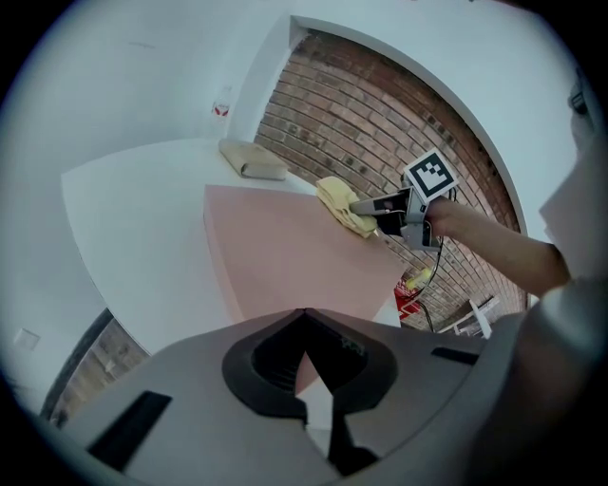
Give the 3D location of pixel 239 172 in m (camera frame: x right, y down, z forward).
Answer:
(-0.161, -0.175, 0.330)

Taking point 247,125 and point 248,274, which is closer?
point 248,274

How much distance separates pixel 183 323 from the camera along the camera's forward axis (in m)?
0.106

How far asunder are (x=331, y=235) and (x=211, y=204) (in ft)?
0.577

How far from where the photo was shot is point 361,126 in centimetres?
53.6

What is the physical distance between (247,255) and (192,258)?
0.085 meters

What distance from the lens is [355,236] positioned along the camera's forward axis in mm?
270

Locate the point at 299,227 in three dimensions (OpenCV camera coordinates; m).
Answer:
(-0.005, -0.019, 0.201)

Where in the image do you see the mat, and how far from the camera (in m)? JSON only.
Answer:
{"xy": [284, 252], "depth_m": 0.158}

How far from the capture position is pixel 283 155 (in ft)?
2.285

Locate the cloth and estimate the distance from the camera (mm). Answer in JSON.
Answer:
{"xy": [341, 205], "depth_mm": 280}

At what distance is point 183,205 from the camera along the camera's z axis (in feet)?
0.649

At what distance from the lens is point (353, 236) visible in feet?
0.875

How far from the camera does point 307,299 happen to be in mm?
137

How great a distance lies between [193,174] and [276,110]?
606mm

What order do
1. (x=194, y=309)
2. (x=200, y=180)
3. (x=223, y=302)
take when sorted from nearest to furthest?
(x=194, y=309)
(x=223, y=302)
(x=200, y=180)

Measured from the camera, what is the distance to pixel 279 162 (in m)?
0.415

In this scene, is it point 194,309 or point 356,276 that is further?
point 356,276

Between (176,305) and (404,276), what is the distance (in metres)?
1.169
